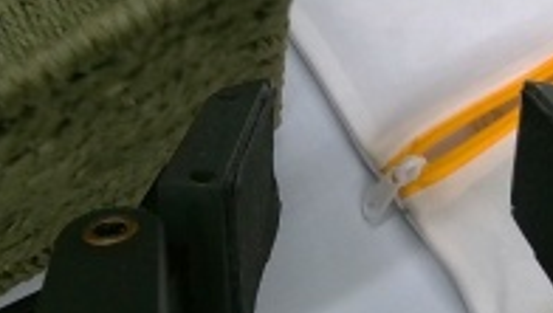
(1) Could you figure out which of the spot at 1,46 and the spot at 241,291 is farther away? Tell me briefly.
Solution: The spot at 1,46 is the farther one.
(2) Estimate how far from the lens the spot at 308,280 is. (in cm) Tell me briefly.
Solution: About 20.0 centimeters.
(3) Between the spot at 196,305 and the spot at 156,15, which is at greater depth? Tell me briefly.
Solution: The spot at 156,15 is further away.
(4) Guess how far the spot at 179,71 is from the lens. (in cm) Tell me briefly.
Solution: Somewhere near 13.0 centimeters.
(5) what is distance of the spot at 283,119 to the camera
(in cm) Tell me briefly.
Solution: Approximately 21.1 centimeters.
